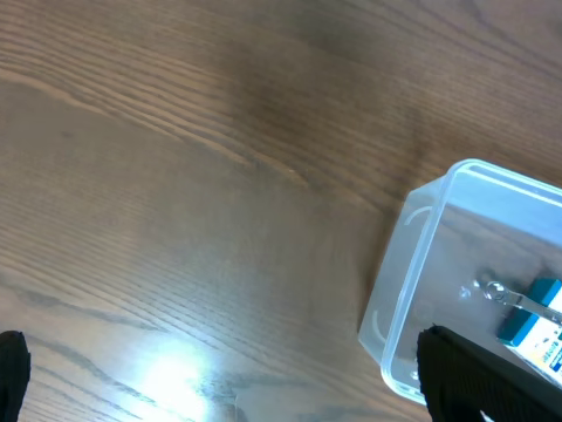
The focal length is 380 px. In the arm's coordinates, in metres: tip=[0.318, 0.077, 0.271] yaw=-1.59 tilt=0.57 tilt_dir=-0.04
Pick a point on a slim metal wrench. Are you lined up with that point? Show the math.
Slim metal wrench: at (497, 292)
Going straight down, the gripper lands at: (230, 277)
Offset right in the image ≈ 0.264 m
Offset up in the image ≈ -0.012 m
Image right, in the arm's axes = (cos(yaw), sin(yaw)) = (cos(-1.59), sin(-1.59)) = (-0.019, -1.000)
Image up, in the arm's axes = (-sin(yaw), cos(yaw)) = (1.000, -0.019)
Move = offset right * image right + offset up * image up = 0.264 * (-0.019, -1.000) + (-0.012) * (1.000, -0.019) = (-0.017, -0.264) m
New position = tip + move = (0.318, 0.077) + (-0.017, -0.264) = (0.301, -0.187) m
Distance to move = sqrt((-0.017)^2 + (-0.264)^2) = 0.265 m
Lined up (within 0.02 m)? 0.265 >= 0.02, so no
